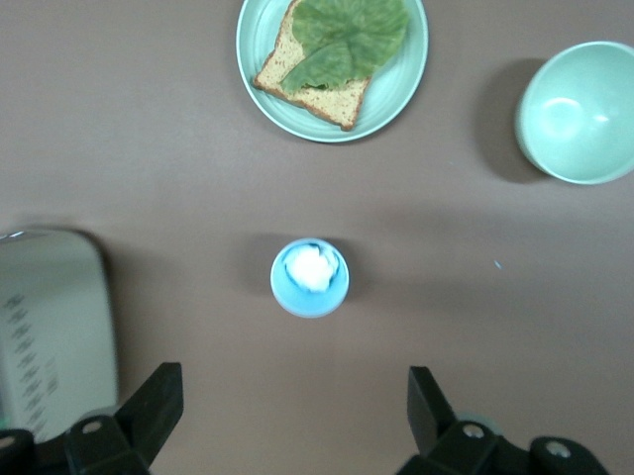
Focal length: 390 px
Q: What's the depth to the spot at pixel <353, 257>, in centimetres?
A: 45.3
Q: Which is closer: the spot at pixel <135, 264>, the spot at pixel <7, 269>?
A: spot at pixel <7, 269>
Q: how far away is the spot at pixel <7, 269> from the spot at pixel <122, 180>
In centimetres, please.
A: 15.6
